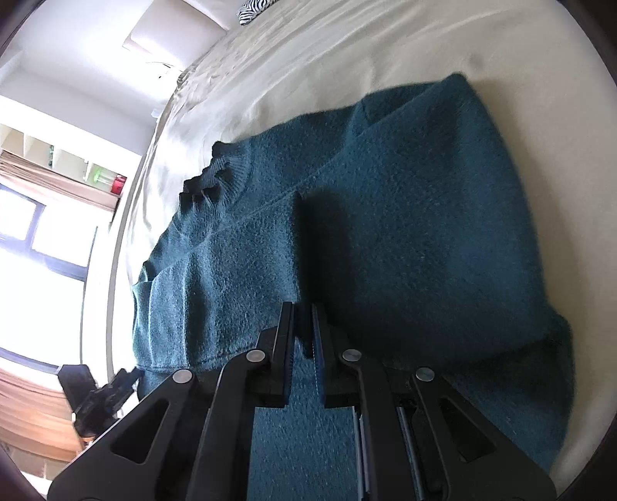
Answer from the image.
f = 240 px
pixel (320, 450) camera range	0.108m
pixel (439, 91) depth	0.116m
further back: pixel (189, 61) or pixel (165, 306)	pixel (189, 61)
pixel (95, 259) depth from viewpoint	1.953m
pixel (268, 146) ↔ pixel (439, 91) distance	0.158m
